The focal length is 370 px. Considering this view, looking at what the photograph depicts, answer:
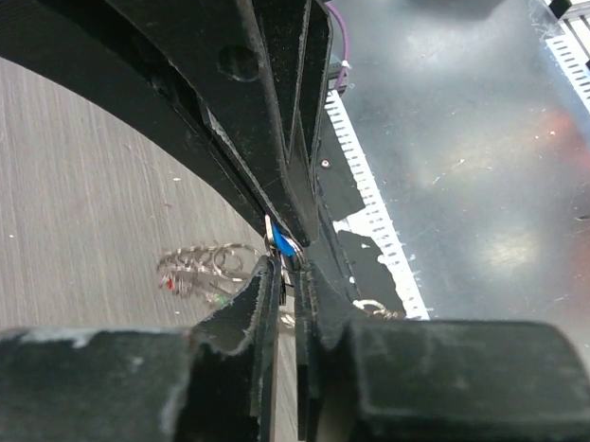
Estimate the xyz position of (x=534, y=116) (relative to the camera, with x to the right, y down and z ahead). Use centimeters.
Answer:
(33.2, -14.4, 50.7)

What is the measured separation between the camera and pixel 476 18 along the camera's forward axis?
55.3 centimetres

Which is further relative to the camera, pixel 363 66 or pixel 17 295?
pixel 363 66

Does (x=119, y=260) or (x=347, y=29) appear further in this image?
(x=347, y=29)

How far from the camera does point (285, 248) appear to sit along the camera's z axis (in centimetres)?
12.8

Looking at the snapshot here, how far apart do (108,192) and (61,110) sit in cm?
13.5

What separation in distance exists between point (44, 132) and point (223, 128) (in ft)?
1.580

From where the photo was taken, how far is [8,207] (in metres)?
0.429

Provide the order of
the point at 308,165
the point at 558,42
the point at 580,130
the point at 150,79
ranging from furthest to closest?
the point at 558,42
the point at 580,130
the point at 308,165
the point at 150,79

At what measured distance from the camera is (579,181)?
0.481 metres

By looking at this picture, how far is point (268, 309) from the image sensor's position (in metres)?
0.092

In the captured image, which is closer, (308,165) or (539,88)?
(308,165)

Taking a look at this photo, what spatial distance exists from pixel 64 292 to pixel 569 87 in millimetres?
711

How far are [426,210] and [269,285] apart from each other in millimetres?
388

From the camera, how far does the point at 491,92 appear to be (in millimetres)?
515

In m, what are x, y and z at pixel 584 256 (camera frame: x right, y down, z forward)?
(0.357, 0.043, 0.450)

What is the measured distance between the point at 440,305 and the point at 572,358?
16.65 inches

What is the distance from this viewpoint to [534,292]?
43.3cm

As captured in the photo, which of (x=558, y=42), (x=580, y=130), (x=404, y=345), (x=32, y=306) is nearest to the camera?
(x=404, y=345)

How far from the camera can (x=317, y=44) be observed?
0.409 feet

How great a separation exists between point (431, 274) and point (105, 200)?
1.290 ft

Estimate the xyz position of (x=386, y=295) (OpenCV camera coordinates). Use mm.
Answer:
(104, 85, 422)

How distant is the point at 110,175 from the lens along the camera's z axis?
448 millimetres
